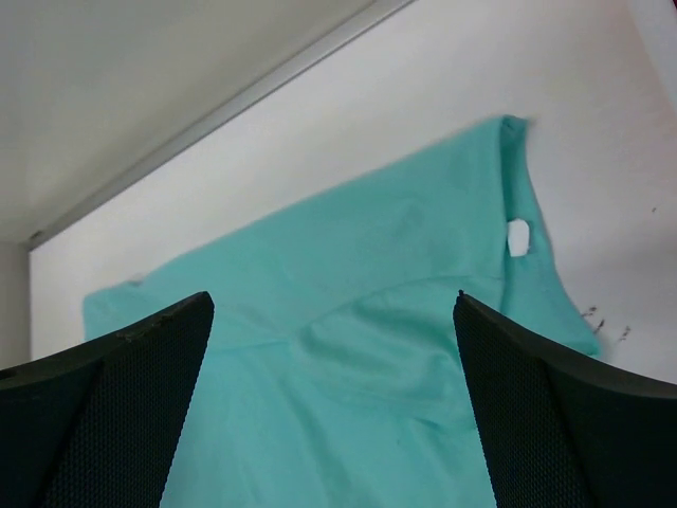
In the depth comparison of the spot at (x=500, y=166) and the spot at (x=226, y=381), the closer one is the spot at (x=500, y=166).
Comparing the spot at (x=77, y=158) with the spot at (x=407, y=129), the nearer to the camera is the spot at (x=407, y=129).
The camera's distance to the spot at (x=43, y=312) comes out to 67.4 cm.
The distance between the lens and the spot at (x=156, y=107) is 48.2 cm.
The estimated depth of the spot at (x=421, y=233) from the camera is 32.7 cm.
